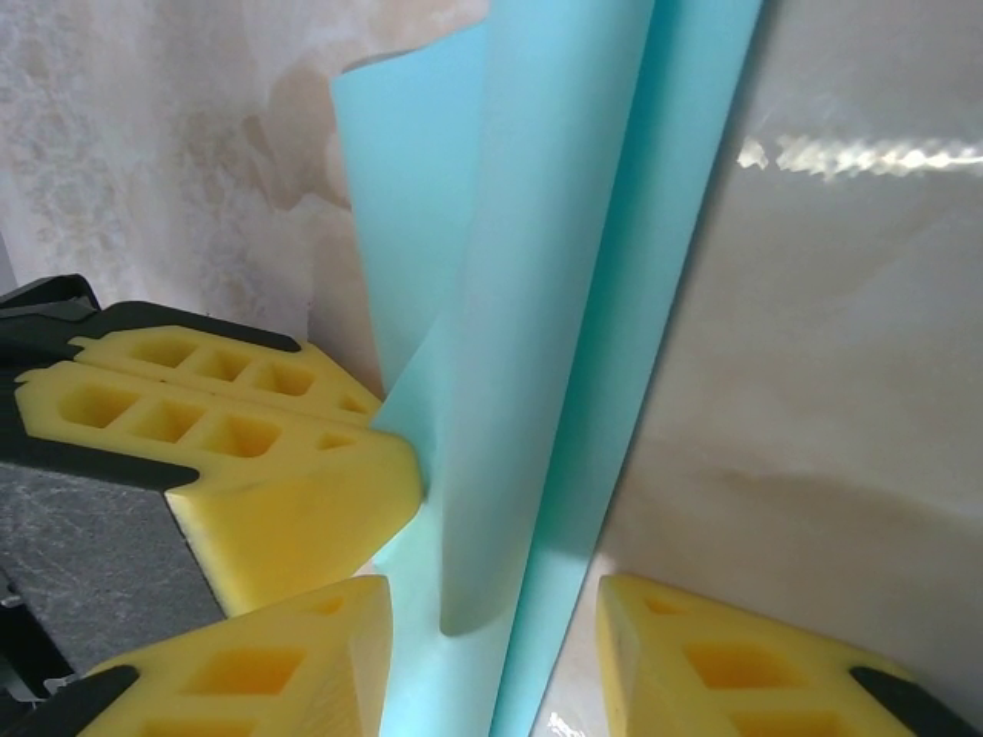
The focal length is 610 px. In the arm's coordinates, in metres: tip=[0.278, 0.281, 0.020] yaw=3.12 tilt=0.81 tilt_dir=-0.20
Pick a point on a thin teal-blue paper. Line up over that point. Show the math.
Thin teal-blue paper: pixel (486, 142)
Where the gripper would land: (528, 581)
Error right in the picture ≈ -0.007 m
Error up in the picture ≈ 0.067 m
Picture right, in the arm's axes = (cos(yaw), sin(yaw)) = (cos(3.12), sin(3.12)) = (-1.000, 0.022)
Picture up, in the arm's axes = (-sin(yaw), cos(yaw)) = (-0.022, -1.000)
Move = error right × picture right + error up × picture up = -0.007 × (-1.000, 0.022) + 0.067 × (-0.022, -1.000) = (0.006, -0.067) m
Target = tip + move = (0.278, 0.281) + (0.006, -0.067) = (0.284, 0.214) m
Length of the move = √(0.006² + (-0.067)²) = 0.067 m
Lined up before the move (within 0.02 m)? 0.067 ≥ 0.02, so no
